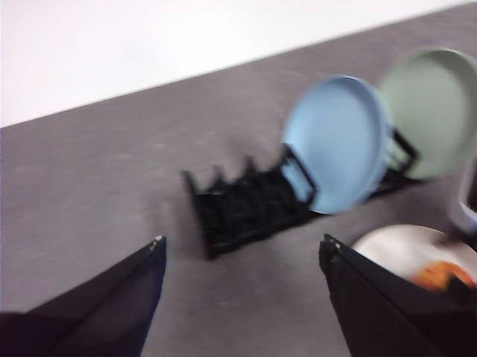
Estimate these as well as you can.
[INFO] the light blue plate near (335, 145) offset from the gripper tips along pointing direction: 38.5 cm
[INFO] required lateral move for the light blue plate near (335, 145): right
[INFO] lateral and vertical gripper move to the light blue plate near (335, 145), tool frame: right 13.9 cm and down 6.0 cm
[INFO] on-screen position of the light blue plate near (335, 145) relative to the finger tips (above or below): above
